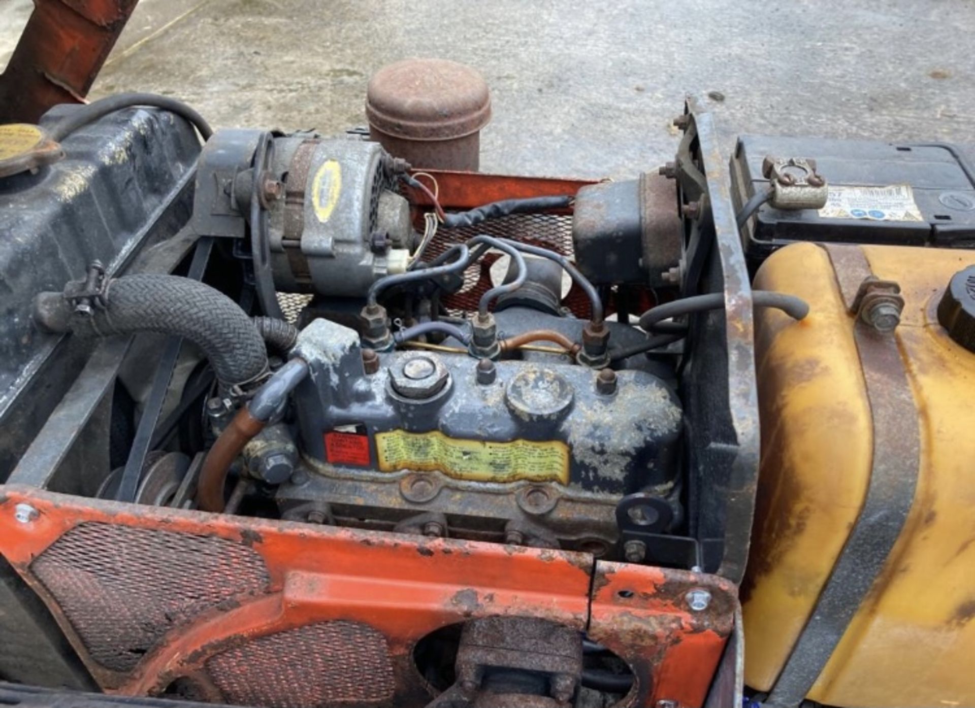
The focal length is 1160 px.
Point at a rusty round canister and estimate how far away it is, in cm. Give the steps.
Position in the image: (429, 112)
Edges: (368, 87), (480, 133)
Span in pixels = √((480 - 368)² + (133 - 87)²) = 121 px
Actual span ≈ 14.8 cm
Depth = focal length · actual span / span in pixels = 1160 · 14.8 / 121 = 141.9 cm
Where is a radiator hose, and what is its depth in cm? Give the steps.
Position in the image: (167, 318)
Edges: (40, 293), (262, 342)
Span in pixels = √((262 - 40)² + (342 - 293)²) = 227 px
Actual span ≈ 19.0 cm
Depth = focal length · actual span / span in pixels = 1160 · 19.0 / 227 = 97.1 cm
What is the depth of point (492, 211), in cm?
130.6
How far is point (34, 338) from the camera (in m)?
0.978
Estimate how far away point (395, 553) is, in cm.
87.0
